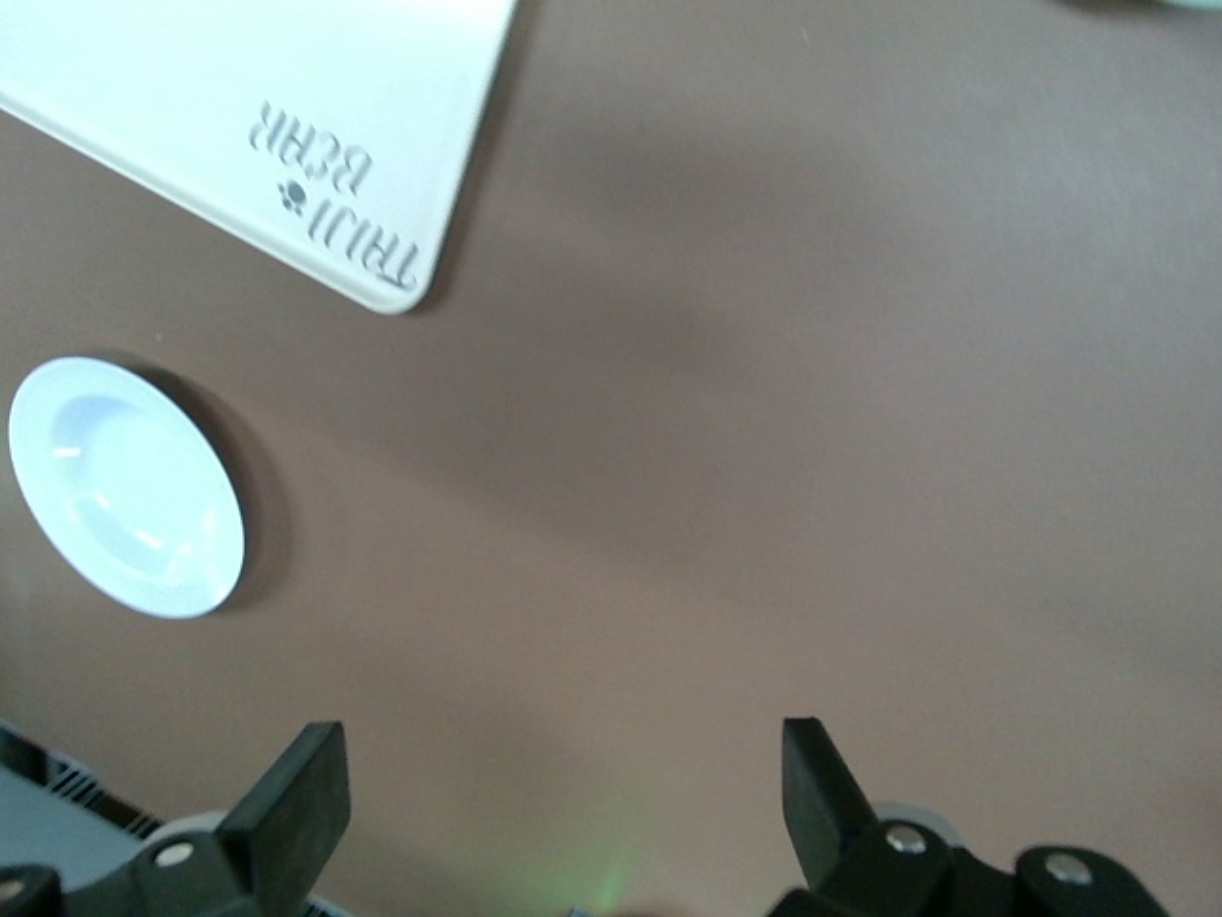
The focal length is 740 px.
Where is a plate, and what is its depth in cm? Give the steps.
Pixel: (125, 490)
Edges: (33, 373), (220, 603)
Apparent size = √((220 - 33)² + (603 - 373)²) = 296 px
True size ≈ 21.9 cm
Distance = focal length × true size / apparent size = 740 × 21.9 / 296 = 54.7 cm
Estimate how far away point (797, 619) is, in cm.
47.5
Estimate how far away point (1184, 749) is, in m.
0.43
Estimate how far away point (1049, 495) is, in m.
0.40
